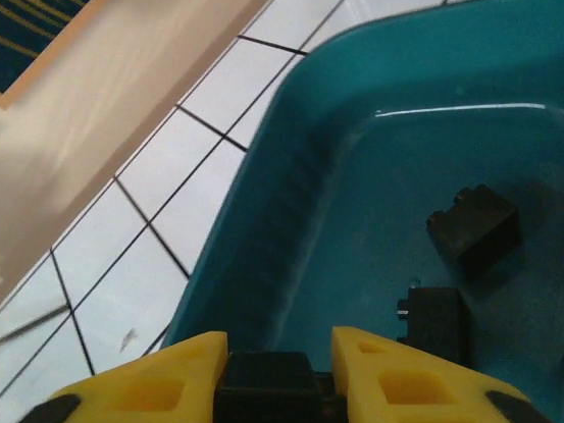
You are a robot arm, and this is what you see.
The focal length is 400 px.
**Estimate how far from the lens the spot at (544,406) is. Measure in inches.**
6.0 inches.

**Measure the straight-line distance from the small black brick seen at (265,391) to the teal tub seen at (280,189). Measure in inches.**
6.8 inches.

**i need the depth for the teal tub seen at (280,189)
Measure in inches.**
9.1 inches.

